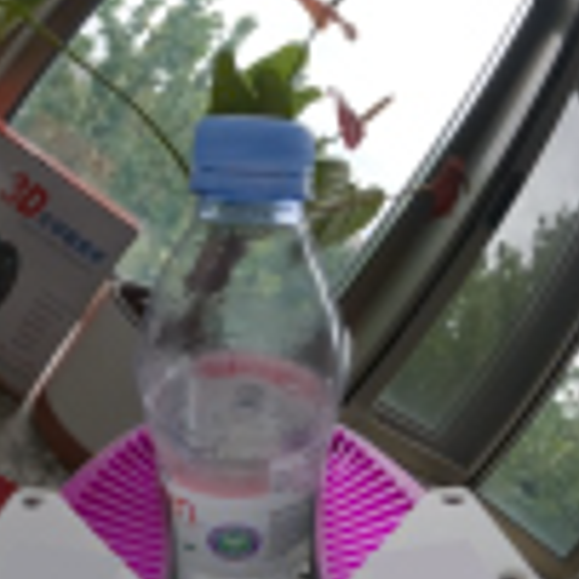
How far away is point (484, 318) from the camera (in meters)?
1.051

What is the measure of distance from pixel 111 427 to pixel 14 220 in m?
0.193

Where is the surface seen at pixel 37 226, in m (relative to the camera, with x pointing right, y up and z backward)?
(-0.212, 0.050, -0.384)

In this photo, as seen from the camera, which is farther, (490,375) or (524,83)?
(490,375)

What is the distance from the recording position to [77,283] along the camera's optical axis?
41.1 cm

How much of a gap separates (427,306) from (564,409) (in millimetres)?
654

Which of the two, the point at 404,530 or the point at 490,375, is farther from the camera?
the point at 490,375

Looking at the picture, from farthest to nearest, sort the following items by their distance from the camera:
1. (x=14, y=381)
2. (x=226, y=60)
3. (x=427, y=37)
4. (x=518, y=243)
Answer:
(x=518, y=243) → (x=427, y=37) → (x=14, y=381) → (x=226, y=60)

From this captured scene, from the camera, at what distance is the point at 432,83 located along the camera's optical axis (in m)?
0.862

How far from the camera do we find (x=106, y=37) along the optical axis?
0.649m

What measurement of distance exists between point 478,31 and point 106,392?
93.6 cm

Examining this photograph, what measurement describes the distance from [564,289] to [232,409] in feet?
4.093

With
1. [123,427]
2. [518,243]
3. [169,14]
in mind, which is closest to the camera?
[123,427]

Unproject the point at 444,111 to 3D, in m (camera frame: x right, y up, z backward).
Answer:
(0.305, 0.331, -0.890)

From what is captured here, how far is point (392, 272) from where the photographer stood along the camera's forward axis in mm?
916

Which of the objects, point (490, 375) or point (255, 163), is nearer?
point (255, 163)

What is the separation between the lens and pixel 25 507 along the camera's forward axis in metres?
0.092

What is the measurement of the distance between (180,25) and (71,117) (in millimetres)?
222

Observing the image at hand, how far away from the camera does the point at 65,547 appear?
0.081m

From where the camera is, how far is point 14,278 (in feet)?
1.279

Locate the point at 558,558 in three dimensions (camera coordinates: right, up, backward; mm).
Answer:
(718, -724, -1009)

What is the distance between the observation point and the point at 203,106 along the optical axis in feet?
2.412

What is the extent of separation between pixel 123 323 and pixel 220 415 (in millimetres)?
318
